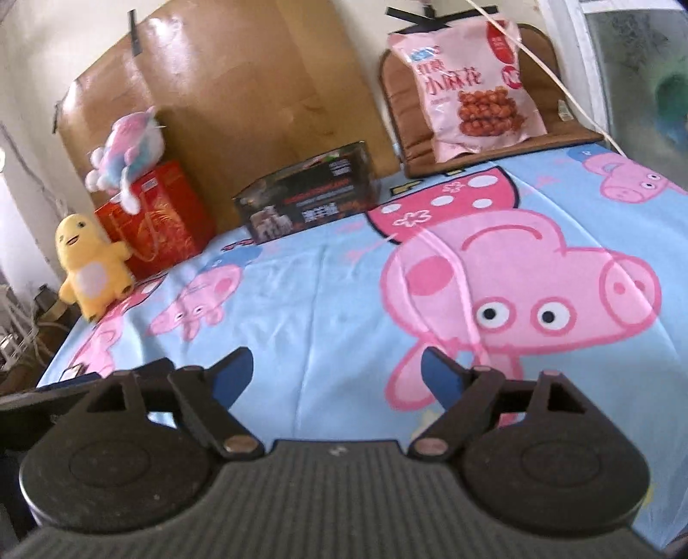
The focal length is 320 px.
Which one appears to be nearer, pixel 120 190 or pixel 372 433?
pixel 372 433

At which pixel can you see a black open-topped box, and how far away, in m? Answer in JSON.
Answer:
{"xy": [311, 194], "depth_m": 0.427}

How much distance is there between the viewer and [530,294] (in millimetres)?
197

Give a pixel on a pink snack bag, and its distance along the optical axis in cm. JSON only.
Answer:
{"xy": [470, 81], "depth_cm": 39.2}

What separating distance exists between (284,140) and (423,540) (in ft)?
2.057

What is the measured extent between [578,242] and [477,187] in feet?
0.561

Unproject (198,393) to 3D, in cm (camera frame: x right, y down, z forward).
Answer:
(-3.6, 3.1, 7.5)

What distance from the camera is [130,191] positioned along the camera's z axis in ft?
1.585

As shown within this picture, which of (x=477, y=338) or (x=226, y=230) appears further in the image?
(x=226, y=230)

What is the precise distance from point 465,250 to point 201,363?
264 millimetres

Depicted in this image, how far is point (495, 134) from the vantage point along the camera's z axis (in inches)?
16.89

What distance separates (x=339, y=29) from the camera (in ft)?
1.439

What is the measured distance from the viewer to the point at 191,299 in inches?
16.19

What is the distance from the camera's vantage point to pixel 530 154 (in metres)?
0.386

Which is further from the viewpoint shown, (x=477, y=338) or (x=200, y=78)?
(x=200, y=78)

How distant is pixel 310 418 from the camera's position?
192 millimetres

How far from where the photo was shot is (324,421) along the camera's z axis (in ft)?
0.612

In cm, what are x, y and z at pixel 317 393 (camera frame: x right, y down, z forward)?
(-1.2, 7.9, 20.7)

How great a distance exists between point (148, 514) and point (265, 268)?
37.1 centimetres
